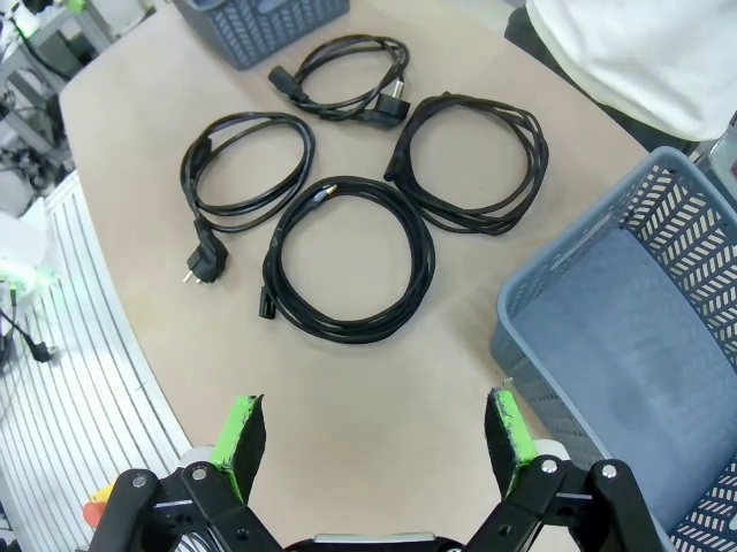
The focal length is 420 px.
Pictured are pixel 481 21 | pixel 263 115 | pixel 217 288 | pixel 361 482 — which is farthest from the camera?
pixel 481 21

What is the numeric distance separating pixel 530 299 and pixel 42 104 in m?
1.907

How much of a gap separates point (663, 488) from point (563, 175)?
0.340 m

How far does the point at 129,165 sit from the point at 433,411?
502 mm

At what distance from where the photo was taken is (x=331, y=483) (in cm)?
34.4

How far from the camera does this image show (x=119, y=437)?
1.724 ft

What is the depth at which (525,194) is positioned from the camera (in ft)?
1.323

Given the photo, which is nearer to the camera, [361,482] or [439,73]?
[361,482]

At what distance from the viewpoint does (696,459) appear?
0.292 m

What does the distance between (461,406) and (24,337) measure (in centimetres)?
72.7

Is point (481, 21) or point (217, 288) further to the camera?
point (481, 21)

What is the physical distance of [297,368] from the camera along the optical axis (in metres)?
0.381

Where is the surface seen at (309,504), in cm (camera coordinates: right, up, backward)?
(-5.3, -20.0, -34.0)

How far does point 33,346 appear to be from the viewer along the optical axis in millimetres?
568

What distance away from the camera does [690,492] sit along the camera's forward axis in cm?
28.2

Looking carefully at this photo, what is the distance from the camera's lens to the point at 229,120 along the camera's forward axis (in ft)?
1.529

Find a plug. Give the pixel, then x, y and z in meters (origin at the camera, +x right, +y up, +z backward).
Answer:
(204, 262), at (-0.164, 0.022, -0.396)

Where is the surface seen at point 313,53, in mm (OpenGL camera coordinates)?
(-74, 316, -506)
